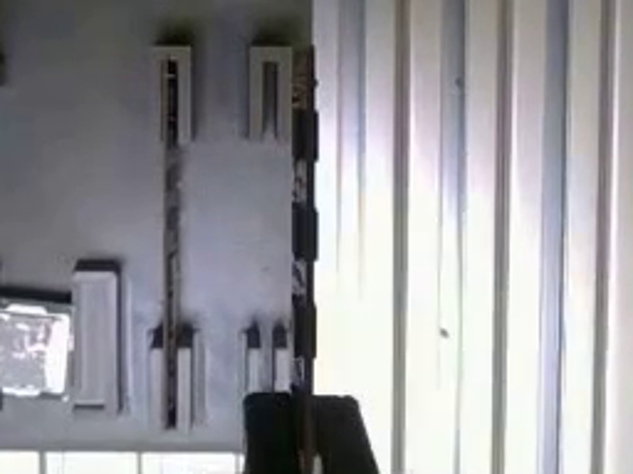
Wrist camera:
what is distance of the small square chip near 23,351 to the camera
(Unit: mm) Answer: That's 366 millimeters.
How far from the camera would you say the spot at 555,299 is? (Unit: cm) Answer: Approximately 39.9 centimeters.
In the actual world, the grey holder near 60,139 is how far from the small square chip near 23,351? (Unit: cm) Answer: Close to 8.1 centimeters.
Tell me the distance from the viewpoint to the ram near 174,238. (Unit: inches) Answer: Depth: 14.6 inches.
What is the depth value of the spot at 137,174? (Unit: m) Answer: It's 0.368 meters away.
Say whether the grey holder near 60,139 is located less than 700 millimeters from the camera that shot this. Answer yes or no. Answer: Yes
